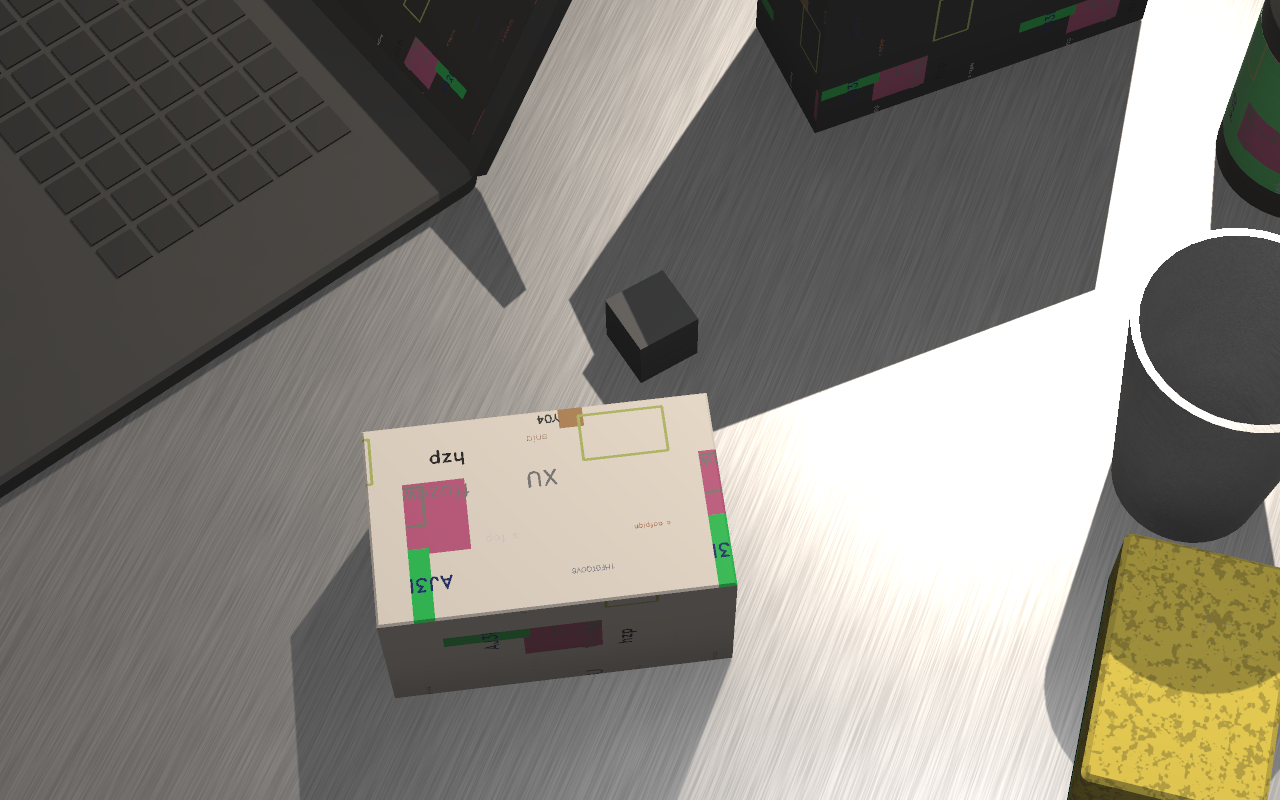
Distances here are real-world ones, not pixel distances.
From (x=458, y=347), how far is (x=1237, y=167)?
31.8cm

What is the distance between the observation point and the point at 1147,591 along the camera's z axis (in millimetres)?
823

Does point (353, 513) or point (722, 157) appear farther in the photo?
point (722, 157)

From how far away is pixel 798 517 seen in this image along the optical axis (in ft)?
2.881

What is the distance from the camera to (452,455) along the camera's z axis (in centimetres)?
81.9

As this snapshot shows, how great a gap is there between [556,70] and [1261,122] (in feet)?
0.936

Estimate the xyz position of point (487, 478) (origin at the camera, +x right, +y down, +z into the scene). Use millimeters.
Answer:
(-53, 27, 814)

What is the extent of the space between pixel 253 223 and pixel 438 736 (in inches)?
8.87

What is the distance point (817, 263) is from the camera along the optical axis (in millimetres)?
932

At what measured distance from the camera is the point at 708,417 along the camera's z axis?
0.825m

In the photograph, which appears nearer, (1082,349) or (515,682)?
(515,682)

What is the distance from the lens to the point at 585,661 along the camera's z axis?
2.743 feet

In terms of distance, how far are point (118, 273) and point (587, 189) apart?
0.618 ft

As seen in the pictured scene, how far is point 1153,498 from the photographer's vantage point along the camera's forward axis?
0.849 metres

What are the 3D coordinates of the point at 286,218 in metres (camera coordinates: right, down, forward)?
(-0.140, -0.072, 0.930)

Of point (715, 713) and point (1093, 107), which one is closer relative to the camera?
point (715, 713)

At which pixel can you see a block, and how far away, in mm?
(651,326), 889 mm

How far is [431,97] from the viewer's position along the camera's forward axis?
94.5cm
